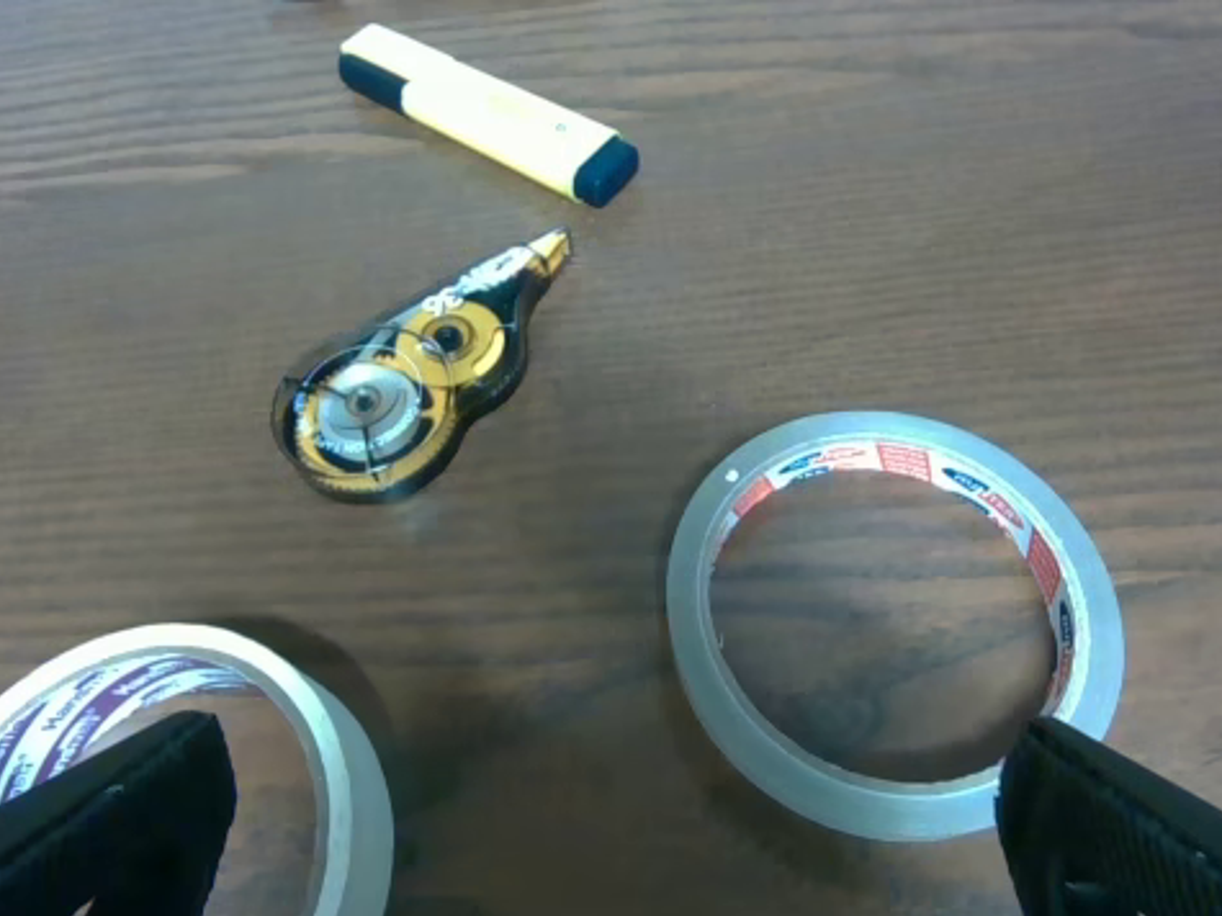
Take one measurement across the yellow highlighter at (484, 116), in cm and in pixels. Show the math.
Real span ≈ 2.4 cm
Edge pixels: (470, 146), (502, 81)
Apparent span = √((502 − 470)² + (146 − 81)²) = 72 px
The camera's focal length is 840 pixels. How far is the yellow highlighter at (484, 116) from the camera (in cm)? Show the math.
Depth = focal length × real span / apparent span = 840 × 2.4 / 72 = 28.0 cm
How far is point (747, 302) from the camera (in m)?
0.235
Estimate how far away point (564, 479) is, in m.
0.212
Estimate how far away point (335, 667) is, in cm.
19.2
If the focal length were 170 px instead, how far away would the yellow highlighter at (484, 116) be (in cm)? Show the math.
Depth = focal length × real span / apparent span = 170 × 2.4 / 72 = 5.7 cm
